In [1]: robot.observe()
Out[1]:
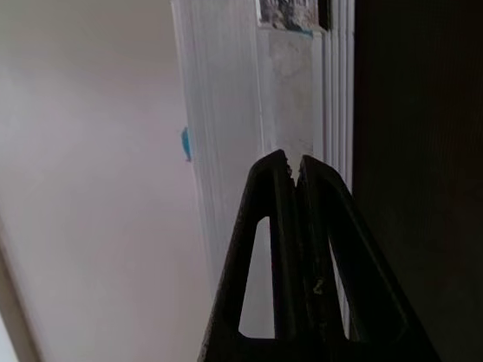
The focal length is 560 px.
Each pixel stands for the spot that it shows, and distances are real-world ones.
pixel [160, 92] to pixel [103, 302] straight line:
38 cm
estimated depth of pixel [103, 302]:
79 cm
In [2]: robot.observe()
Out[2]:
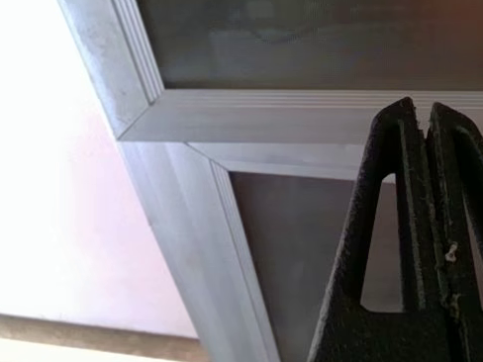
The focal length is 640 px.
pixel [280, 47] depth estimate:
31 cm
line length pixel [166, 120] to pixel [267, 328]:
23 cm
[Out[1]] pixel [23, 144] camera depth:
74 cm
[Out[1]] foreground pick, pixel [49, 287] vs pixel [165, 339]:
pixel [165, 339]
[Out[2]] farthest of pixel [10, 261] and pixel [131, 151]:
pixel [10, 261]
